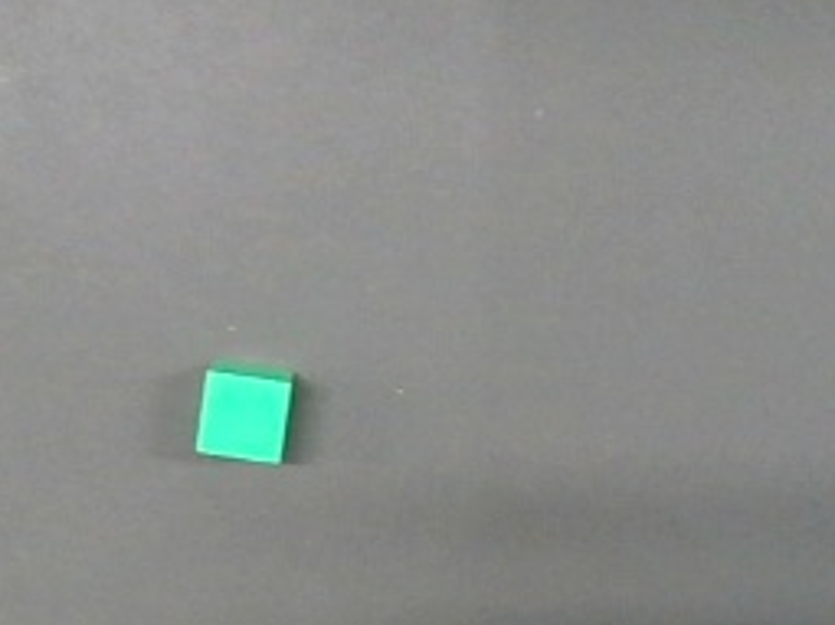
- Width across the green cube at [243, 413], please. Answer in a sentence.
- I'd estimate 39 mm.
- Depth of the green cube at [243, 413] from the viewer? Answer in a sentence.
- It's 551 mm away.
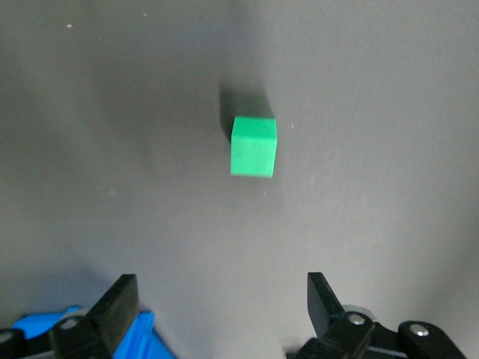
- Depth of the green cube at [253, 136] from the viewer? Answer in a sentence.
- It's 228 mm away.
